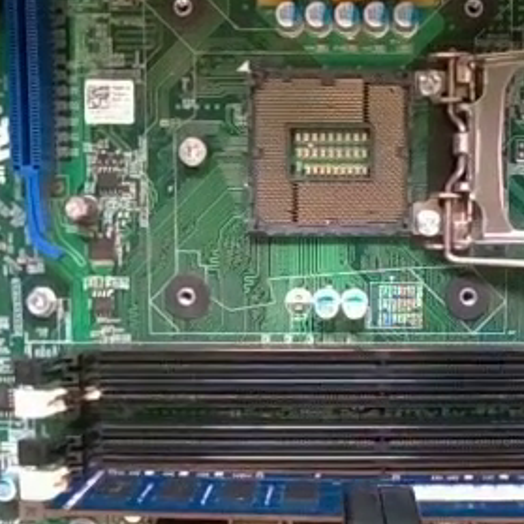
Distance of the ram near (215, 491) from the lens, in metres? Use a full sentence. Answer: The z-distance from the camera to the ram near (215, 491) is 0.188 metres.
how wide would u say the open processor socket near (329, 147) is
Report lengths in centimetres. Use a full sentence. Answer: Edge to edge, the open processor socket near (329, 147) spans 4.0 centimetres.
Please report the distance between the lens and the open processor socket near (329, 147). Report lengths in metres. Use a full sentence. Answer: The distance from the camera to the open processor socket near (329, 147) is 0.194 metres.
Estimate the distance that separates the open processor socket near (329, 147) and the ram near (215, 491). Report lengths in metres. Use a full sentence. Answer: The distance separating the open processor socket near (329, 147) and the ram near (215, 491) is roughly 0.093 metres.
